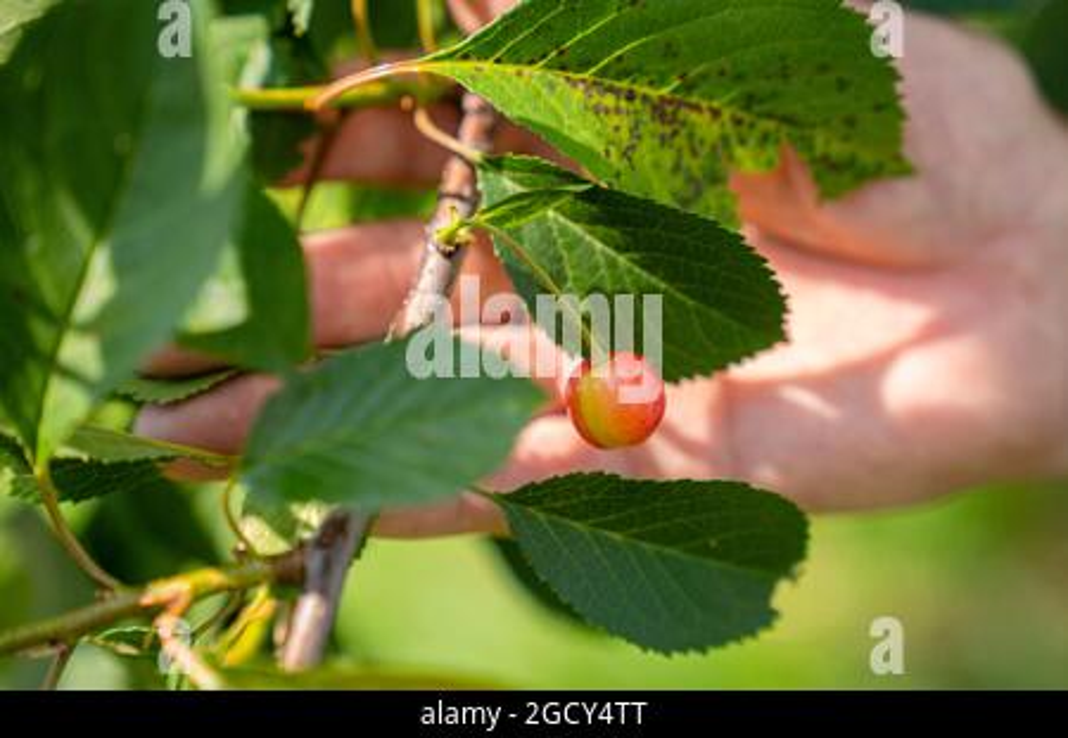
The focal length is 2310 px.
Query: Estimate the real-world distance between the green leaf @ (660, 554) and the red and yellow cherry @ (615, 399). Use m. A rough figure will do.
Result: About 0.03 m, straight-line.
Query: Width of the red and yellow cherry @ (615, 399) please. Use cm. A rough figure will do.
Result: Maybe 2 cm.
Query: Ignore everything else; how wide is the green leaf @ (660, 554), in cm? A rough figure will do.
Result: It measures about 3 cm.
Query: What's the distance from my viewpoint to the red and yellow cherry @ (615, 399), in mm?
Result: Somewhere near 429 mm.
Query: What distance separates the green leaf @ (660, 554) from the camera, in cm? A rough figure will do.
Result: About 43 cm.
